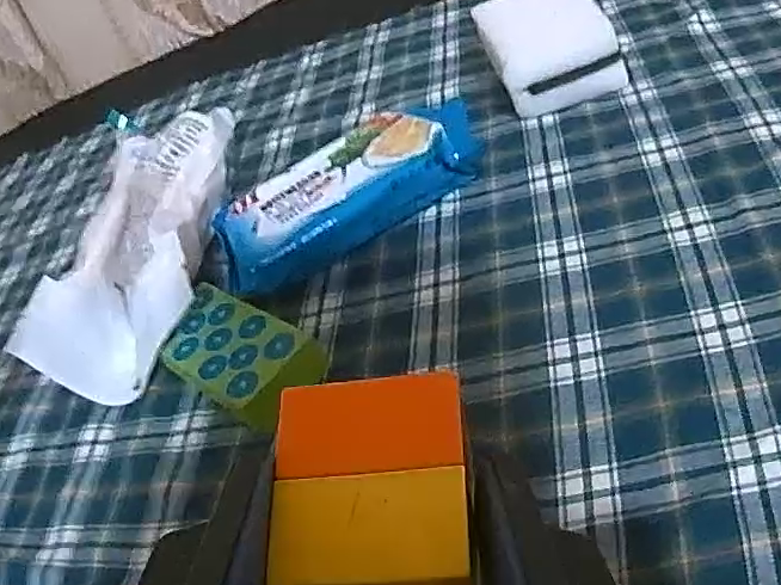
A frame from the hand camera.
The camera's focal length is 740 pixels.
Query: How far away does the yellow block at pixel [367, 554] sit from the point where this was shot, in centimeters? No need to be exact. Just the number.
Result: 10
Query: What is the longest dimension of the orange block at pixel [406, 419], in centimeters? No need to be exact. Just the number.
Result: 3
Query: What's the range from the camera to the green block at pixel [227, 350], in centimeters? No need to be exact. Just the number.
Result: 21
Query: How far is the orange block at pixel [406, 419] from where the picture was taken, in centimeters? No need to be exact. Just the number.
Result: 11
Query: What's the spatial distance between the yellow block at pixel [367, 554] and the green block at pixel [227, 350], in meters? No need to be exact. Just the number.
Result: 0.13
